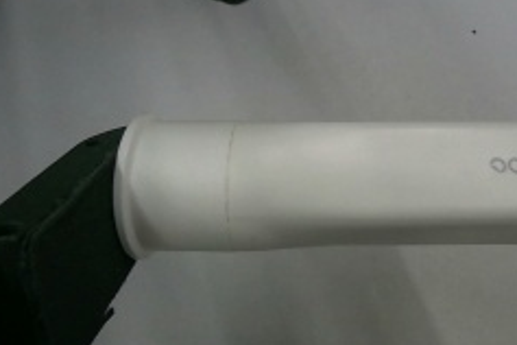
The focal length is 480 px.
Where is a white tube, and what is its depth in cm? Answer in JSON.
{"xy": [227, 186], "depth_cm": 7.1}
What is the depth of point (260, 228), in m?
0.07
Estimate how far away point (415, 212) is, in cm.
7.0
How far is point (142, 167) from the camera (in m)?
0.07
